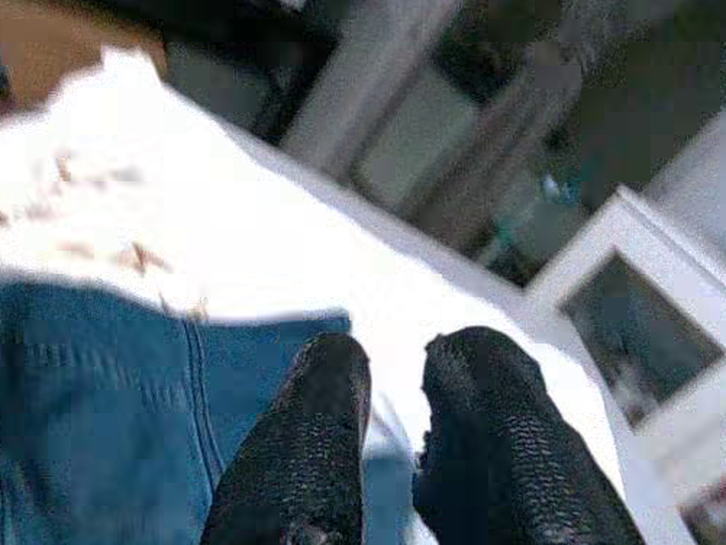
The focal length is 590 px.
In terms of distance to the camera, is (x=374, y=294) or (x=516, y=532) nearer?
(x=516, y=532)

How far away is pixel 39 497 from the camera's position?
9.10 inches

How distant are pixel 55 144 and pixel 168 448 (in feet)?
0.827

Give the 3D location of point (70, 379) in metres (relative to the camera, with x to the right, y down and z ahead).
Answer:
(-0.136, 0.049, 0.265)

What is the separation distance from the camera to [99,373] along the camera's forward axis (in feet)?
0.908

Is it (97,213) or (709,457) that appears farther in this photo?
(709,457)

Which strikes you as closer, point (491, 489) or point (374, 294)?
point (491, 489)

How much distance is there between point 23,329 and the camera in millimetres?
263

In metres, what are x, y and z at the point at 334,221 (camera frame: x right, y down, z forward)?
(-0.033, -0.057, 0.651)

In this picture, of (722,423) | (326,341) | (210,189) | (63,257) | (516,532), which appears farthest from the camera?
(722,423)

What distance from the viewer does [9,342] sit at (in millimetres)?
256

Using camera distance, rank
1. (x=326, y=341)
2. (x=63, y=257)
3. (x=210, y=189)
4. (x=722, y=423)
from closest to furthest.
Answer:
1. (x=326, y=341)
2. (x=63, y=257)
3. (x=210, y=189)
4. (x=722, y=423)

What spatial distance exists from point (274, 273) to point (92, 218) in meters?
0.166

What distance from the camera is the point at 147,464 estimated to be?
0.268 metres

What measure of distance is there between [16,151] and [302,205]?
0.972ft

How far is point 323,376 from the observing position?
3.19 inches

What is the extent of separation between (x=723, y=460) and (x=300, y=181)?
73.1 cm

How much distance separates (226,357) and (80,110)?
31.3 centimetres

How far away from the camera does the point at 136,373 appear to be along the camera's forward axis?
11.45 inches

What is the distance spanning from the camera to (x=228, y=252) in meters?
0.490

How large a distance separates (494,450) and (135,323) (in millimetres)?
276

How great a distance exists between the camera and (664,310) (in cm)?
96.1

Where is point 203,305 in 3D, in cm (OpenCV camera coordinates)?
(-10.7, 2.2, 38.7)
